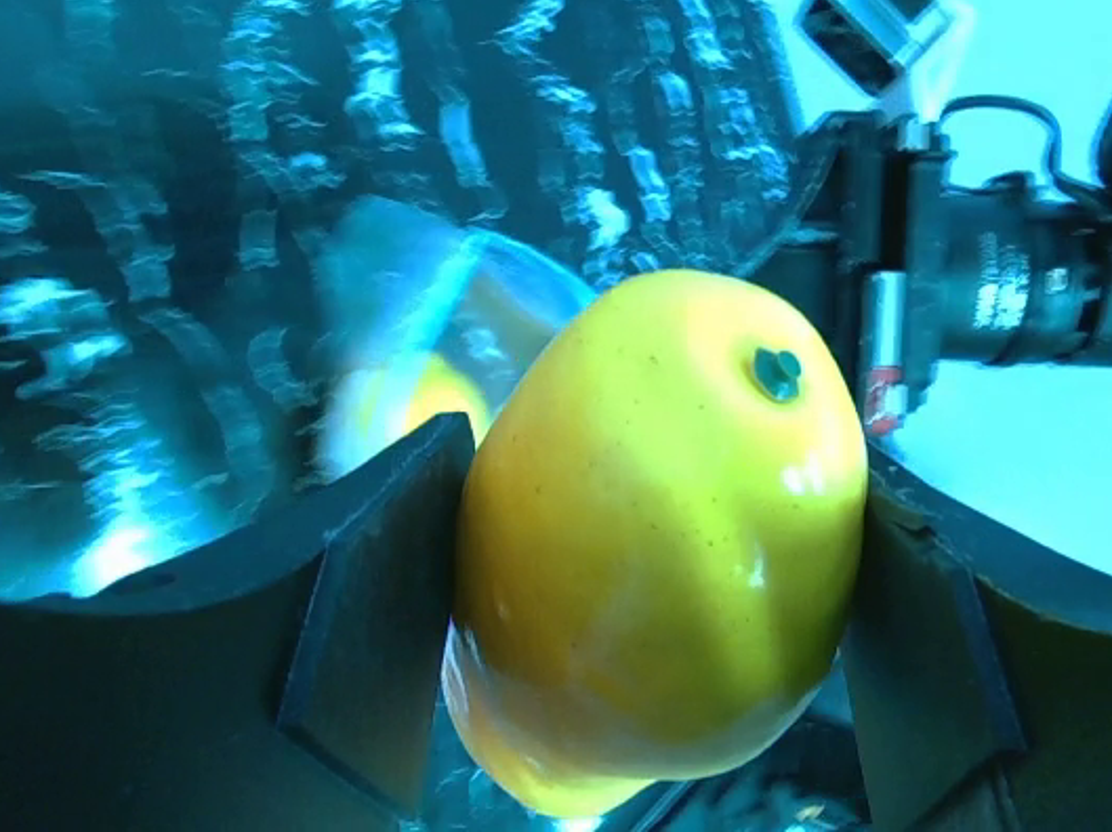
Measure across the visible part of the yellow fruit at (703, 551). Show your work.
Actual size ≈ 5.8 cm
Opposite edges: (458, 526), (855, 567)
Size in pixels = √((855 - 458)² + (567 - 526)²) = 399 px
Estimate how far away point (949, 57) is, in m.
0.255
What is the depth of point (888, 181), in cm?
25.2
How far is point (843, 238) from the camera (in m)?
0.255
